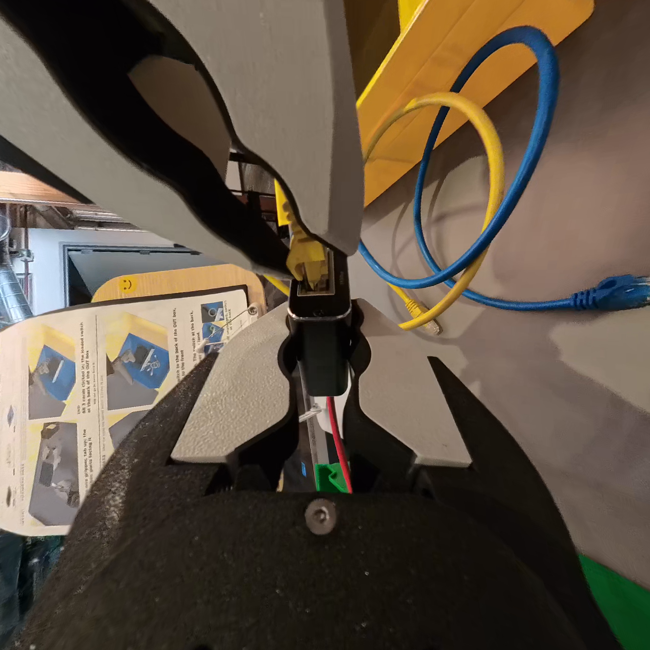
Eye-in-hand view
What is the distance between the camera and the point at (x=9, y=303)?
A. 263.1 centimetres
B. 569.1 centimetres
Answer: A. 263.1 centimetres
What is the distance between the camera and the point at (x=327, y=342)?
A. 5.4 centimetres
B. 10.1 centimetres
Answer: B. 10.1 centimetres
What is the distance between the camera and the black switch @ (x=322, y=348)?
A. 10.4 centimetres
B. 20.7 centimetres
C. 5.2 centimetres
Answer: A. 10.4 centimetres
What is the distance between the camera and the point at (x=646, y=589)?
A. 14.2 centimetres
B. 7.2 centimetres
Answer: A. 14.2 centimetres
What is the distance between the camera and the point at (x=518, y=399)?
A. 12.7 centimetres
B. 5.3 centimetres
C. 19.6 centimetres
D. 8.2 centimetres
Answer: C. 19.6 centimetres
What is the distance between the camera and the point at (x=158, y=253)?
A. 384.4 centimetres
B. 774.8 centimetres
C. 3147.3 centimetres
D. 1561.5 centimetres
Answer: A. 384.4 centimetres
